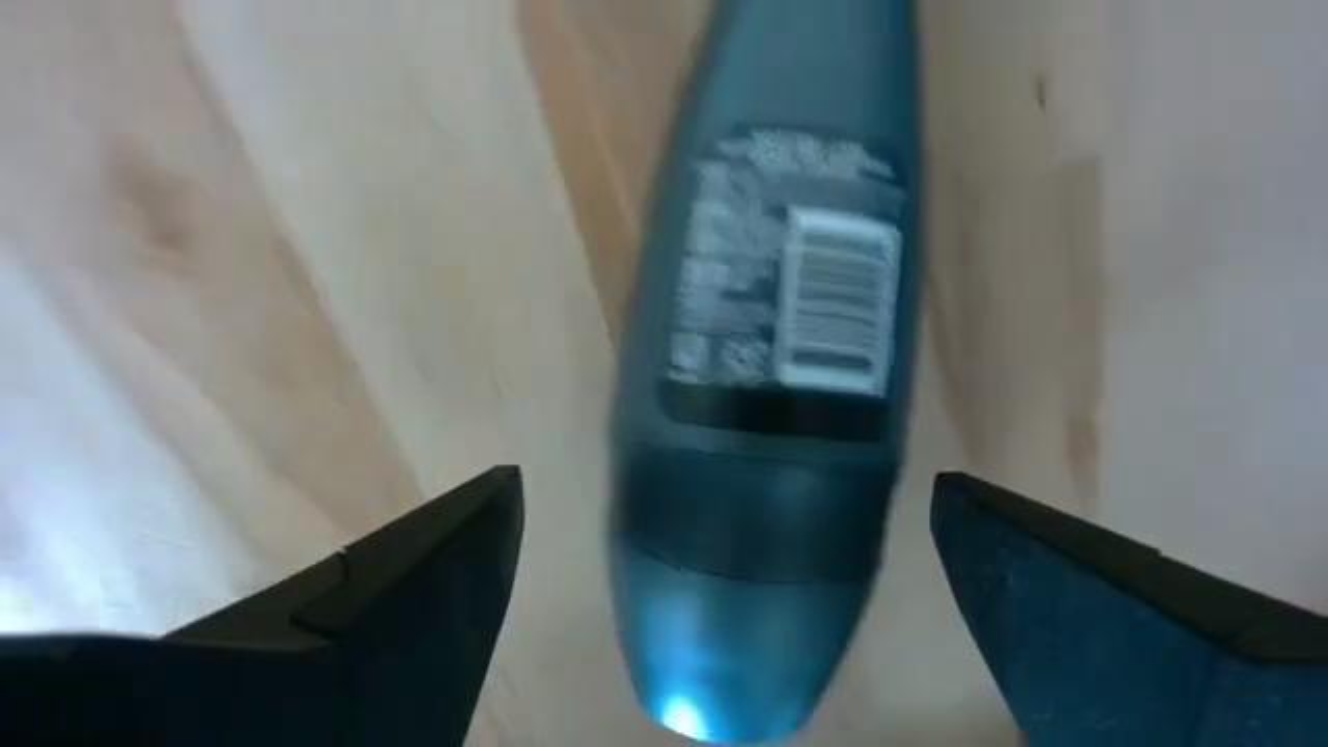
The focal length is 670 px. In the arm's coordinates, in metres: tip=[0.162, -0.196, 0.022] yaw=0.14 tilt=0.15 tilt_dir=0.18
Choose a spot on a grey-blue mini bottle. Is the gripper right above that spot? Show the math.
Grey-blue mini bottle: at (772, 355)
Going straight down, the gripper lands at: (732, 497)
Error right in the picture ≈ 0.003 m
Error up in the picture ≈ 0.027 m
Picture right, in the arm's axes = (cos(yaw), sin(yaw)) = (cos(0.14), sin(0.14)) = (0.990, 0.140)
Picture up, in the arm's axes = (-sin(yaw), cos(yaw)) = (-0.140, 0.990)
Move = error right × picture right + error up × picture up = 0.003 × (0.990, 0.140) + 0.027 × (-0.140, 0.990) = (-0.001, 0.027) m
Goal = tip + move = (0.162, -0.196) + (-0.001, 0.027) = (0.161, -0.169) m
Distance to move = √((-0.001)² + 0.027²) = 0.027 m
Lined up (within 0.02 m)? 0.027 ≥ 0.02, so no
